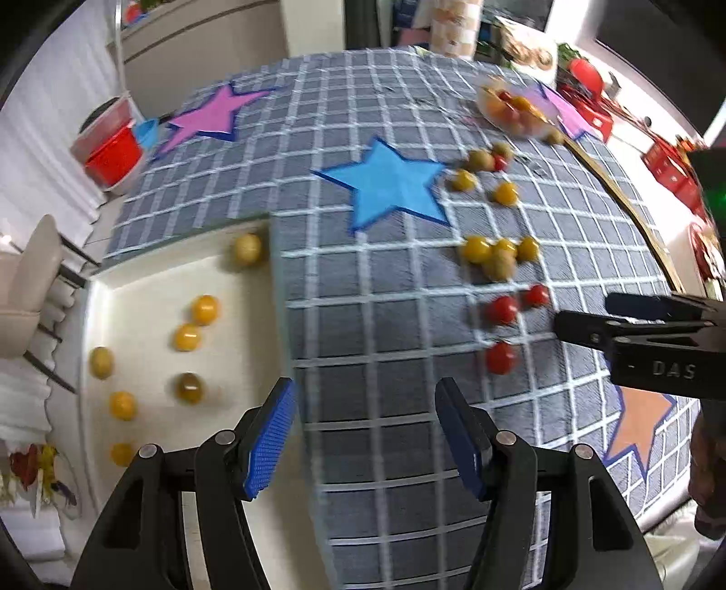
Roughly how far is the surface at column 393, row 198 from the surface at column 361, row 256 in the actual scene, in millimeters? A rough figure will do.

67 mm

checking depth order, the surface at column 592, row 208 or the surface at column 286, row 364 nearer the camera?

the surface at column 286, row 364

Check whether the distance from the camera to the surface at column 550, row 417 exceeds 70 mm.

yes

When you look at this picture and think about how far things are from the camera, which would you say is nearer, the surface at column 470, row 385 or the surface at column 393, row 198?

the surface at column 470, row 385

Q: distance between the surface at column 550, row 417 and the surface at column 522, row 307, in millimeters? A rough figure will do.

89 mm

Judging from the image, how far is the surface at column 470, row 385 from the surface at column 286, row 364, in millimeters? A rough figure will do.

121 mm

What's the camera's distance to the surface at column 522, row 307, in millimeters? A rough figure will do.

196 mm

